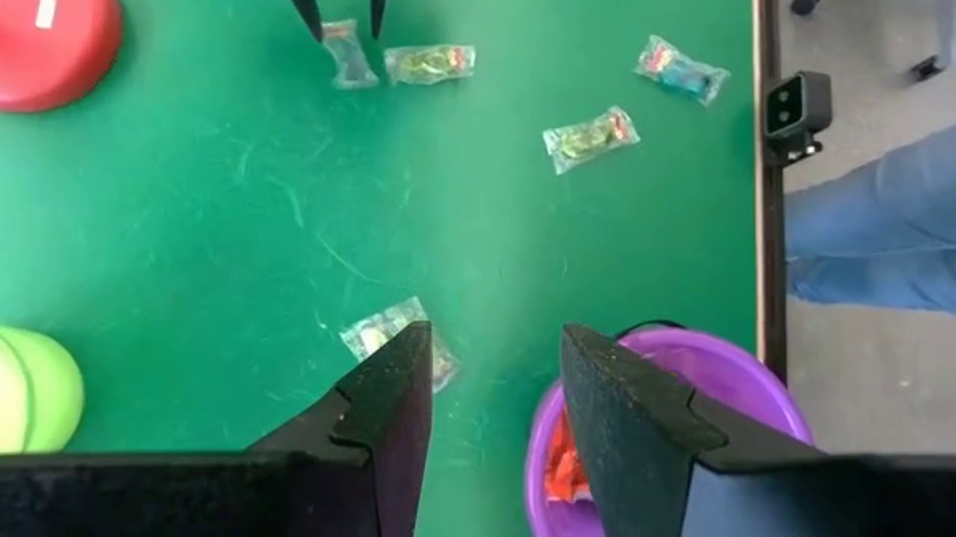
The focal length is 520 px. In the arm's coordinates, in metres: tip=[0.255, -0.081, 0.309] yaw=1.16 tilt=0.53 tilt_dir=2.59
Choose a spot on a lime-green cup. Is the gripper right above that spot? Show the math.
Lime-green cup: pixel (18, 371)
Going straight down, the gripper lands at: (433, 346)
Gap right in the image: about -0.260 m
Gap up in the image: about -0.015 m
Image right, in the arm's axes = (cos(yaw), sin(yaw)) = (cos(1.16), sin(1.16)) = (0.399, 0.917)
Image up, in the arm's axes = (-sin(yaw), cos(yaw)) = (-0.917, 0.399)
Move = gap right * image right + gap up * image up = -0.260 * (0.399, 0.917) + (-0.015) * (-0.917, 0.399) = (-0.090, -0.244) m
Goal = tip + move = (0.255, -0.081) + (-0.090, -0.244) = (0.165, -0.325) m
Length of the move = sqrt((-0.090)^2 + (-0.244)^2) = 0.260 m
Lined up (within 0.02 m)? 0.260 >= 0.02, so no
